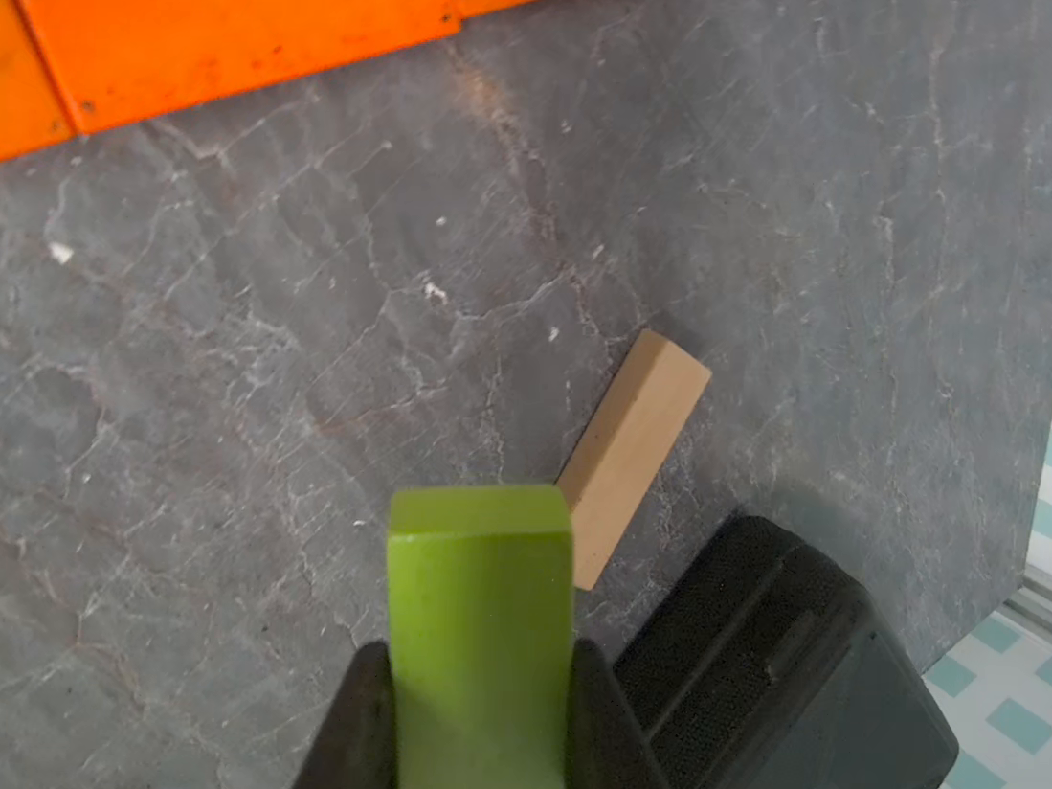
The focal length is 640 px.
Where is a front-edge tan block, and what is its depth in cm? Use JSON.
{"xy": [660, 380], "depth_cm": 23.2}
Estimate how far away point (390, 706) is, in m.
0.084
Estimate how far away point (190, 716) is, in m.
0.197
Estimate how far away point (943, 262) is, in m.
0.324
